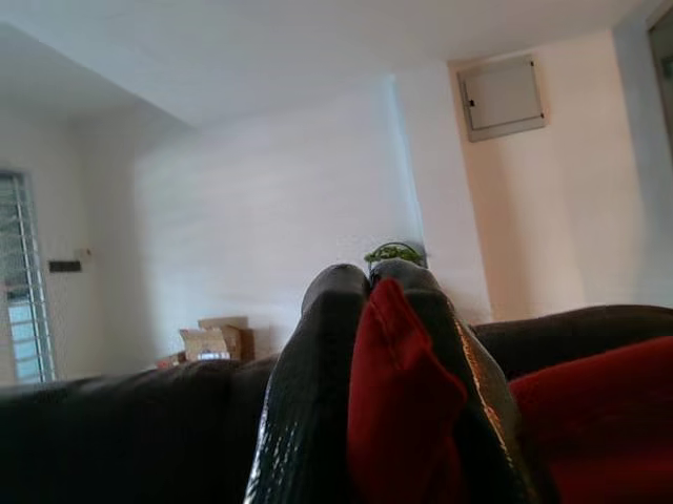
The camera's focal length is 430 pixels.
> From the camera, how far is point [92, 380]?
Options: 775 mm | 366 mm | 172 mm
775 mm
